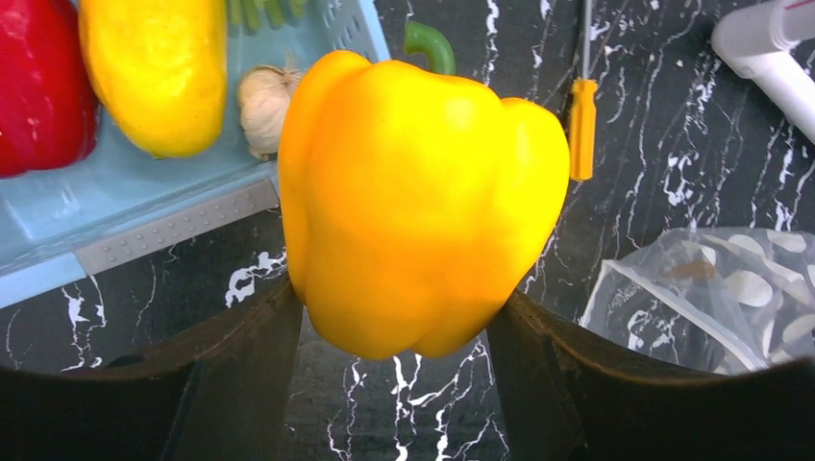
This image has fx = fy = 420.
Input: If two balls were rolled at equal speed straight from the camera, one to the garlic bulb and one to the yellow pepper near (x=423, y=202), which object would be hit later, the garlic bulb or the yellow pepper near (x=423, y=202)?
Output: The garlic bulb
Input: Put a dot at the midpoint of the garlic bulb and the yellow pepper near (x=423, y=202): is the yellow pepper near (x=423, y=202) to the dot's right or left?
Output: Right
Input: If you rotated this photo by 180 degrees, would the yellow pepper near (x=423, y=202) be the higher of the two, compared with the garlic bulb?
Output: Yes
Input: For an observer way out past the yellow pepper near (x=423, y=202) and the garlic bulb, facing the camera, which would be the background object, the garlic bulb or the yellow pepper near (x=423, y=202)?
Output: The yellow pepper
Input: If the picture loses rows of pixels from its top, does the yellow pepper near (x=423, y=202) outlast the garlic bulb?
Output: Yes
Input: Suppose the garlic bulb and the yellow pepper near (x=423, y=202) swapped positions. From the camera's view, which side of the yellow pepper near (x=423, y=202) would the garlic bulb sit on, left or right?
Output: Right
